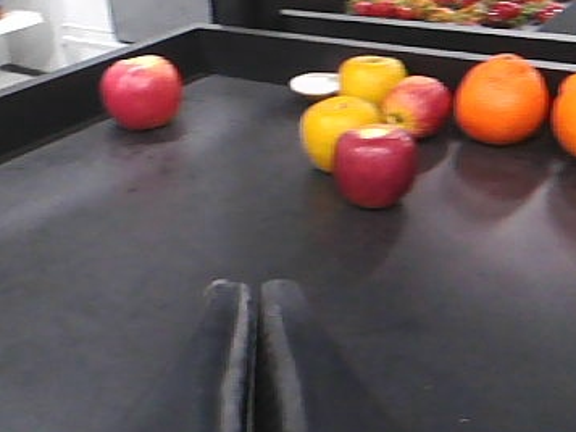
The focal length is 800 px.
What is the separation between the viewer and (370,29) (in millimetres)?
1104

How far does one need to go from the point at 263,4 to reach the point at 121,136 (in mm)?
332

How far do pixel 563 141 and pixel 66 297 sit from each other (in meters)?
0.503

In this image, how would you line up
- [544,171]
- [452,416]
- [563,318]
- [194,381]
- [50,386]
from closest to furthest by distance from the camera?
1. [194,381]
2. [452,416]
3. [50,386]
4. [563,318]
5. [544,171]

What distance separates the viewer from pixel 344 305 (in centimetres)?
62.1

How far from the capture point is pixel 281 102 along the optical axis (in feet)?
3.414

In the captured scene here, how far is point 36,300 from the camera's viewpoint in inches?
25.35

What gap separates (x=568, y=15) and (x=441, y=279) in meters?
0.692

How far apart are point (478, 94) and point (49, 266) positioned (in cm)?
47.0

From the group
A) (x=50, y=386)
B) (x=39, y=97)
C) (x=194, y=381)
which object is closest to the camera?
(x=194, y=381)

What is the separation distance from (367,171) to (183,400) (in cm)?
64.9

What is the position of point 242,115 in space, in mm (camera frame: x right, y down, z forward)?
(-58, -128, 1005)

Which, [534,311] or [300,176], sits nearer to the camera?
[534,311]

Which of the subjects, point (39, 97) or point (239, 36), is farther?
point (239, 36)

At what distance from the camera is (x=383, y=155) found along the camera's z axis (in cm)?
72.2

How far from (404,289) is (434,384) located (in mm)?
113

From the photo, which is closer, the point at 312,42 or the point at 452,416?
the point at 452,416

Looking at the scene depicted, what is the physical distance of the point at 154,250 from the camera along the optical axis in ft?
2.323

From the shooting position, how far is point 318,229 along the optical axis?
72.8cm

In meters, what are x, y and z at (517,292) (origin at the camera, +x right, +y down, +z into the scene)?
(0.174, 0.058, 0.626)

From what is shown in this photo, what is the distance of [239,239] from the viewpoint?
2.359 feet

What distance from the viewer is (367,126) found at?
0.768 meters

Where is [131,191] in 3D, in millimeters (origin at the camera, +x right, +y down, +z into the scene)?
(-162, -25, 817)
